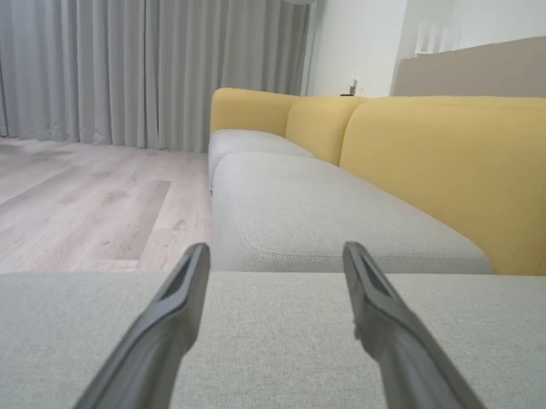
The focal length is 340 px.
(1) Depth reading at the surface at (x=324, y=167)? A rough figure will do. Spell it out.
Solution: one hundred thirty-seven centimetres
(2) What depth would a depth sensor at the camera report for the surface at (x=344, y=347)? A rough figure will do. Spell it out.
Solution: twenty-nine centimetres
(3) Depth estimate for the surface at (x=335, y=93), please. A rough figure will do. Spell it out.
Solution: two hundred sixty-four centimetres
